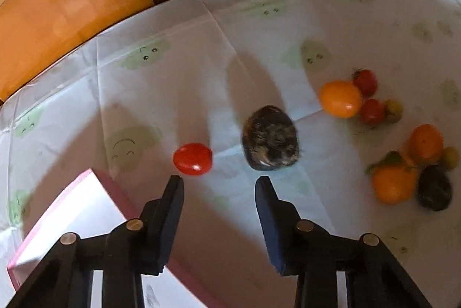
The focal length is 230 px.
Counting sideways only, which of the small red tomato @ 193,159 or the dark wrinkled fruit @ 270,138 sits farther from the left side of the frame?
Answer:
the dark wrinkled fruit
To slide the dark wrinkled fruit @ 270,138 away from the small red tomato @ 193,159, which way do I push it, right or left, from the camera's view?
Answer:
right
